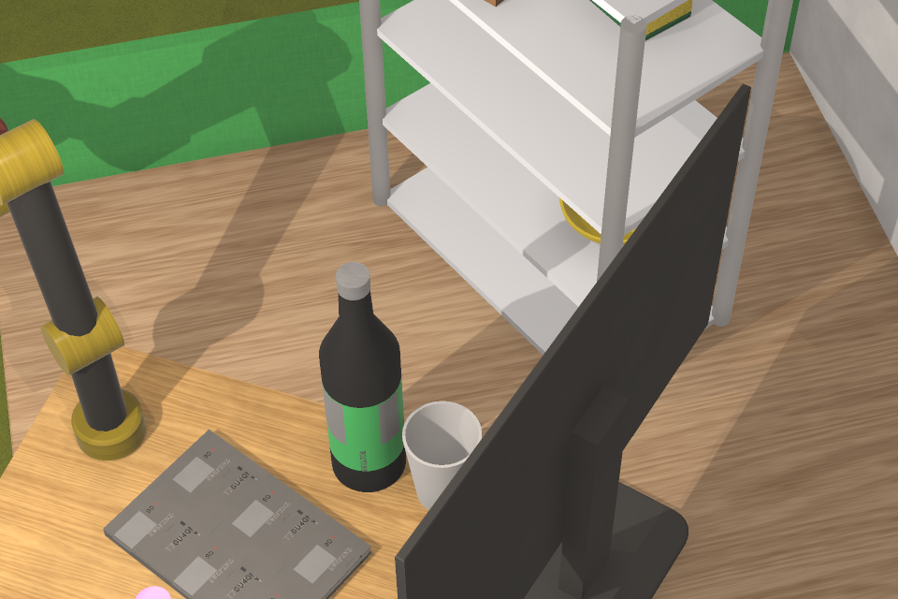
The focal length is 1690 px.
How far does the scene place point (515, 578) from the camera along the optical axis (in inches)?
57.80

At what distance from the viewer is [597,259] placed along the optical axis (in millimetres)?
1709

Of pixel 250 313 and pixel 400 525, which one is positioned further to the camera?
pixel 250 313

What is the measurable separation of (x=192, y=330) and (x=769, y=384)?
2.033 feet

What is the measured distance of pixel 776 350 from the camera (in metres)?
1.811

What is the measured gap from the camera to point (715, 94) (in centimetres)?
204.8

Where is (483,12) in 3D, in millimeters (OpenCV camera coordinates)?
(31, -262, 1551)

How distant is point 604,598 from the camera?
5.311 feet

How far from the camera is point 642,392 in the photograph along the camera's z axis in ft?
5.207

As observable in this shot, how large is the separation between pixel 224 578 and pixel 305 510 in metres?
0.106

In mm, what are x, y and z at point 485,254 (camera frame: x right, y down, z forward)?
(41, -50, 1885)

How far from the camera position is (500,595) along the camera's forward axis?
4.749 ft

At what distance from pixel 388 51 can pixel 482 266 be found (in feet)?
0.894

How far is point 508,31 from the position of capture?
1.536 meters

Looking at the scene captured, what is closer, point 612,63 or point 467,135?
point 612,63

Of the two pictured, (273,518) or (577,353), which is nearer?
(577,353)

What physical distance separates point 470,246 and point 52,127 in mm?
485
